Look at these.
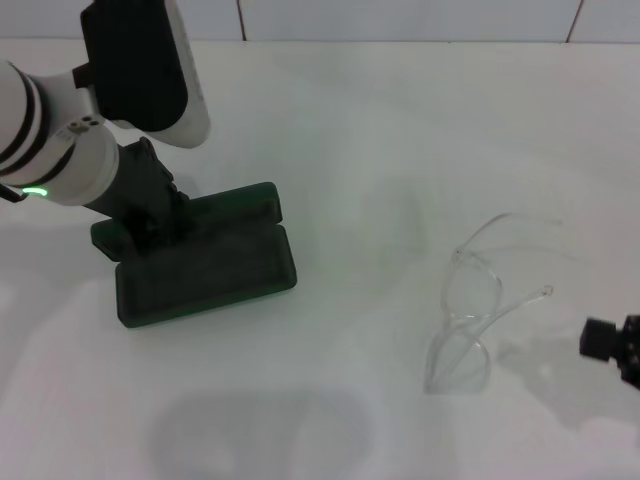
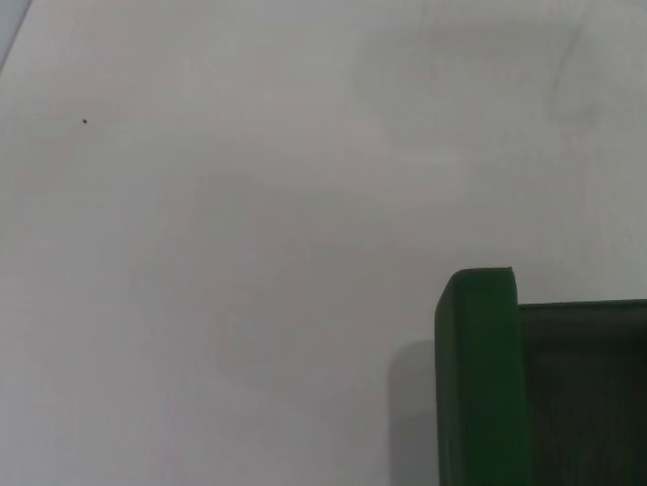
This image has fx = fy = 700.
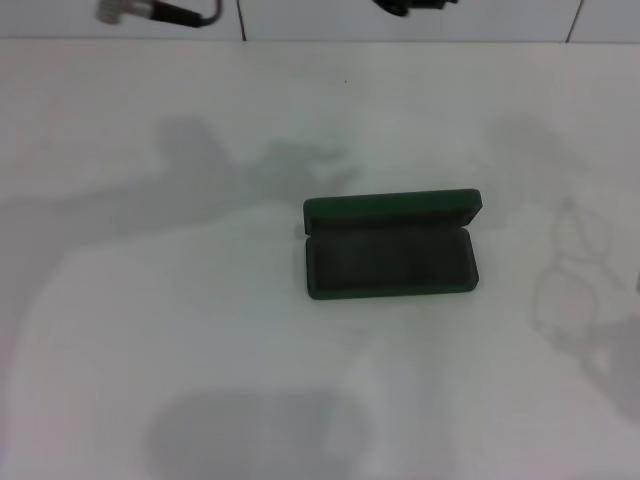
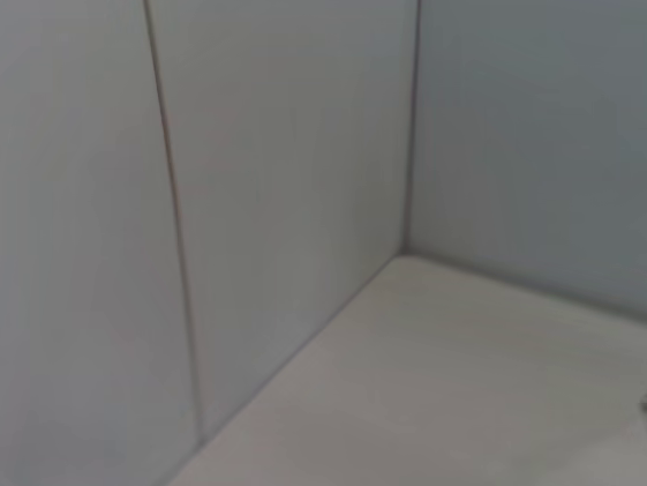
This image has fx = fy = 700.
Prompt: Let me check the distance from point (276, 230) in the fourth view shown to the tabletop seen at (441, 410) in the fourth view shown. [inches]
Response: 8.8 in or so.

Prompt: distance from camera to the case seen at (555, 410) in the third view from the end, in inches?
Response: Estimated at 10.3 in.

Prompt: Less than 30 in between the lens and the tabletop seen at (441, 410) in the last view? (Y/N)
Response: Y

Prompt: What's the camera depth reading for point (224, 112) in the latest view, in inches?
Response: Looks like 20.3 in.

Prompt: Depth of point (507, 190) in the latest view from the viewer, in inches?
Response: 31.2 in, roughly.

